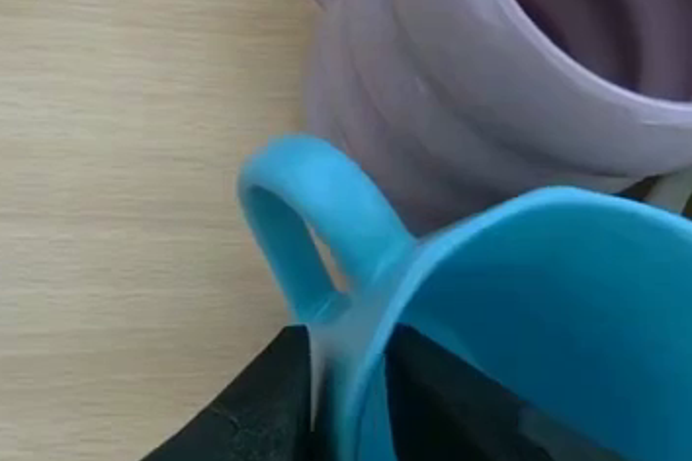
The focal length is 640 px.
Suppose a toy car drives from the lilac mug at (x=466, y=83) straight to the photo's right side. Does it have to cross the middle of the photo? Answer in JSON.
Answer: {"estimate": "no"}
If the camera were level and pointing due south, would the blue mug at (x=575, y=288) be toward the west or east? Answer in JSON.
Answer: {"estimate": "west"}
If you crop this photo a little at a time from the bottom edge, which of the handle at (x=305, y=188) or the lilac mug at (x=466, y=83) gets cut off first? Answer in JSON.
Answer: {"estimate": "the handle"}
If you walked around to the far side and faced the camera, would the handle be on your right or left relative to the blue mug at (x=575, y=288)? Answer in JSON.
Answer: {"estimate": "right"}
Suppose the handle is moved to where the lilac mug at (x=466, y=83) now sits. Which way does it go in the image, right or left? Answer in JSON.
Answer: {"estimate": "right"}
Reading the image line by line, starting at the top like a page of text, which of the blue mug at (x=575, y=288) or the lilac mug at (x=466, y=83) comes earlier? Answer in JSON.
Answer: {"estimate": "the lilac mug"}
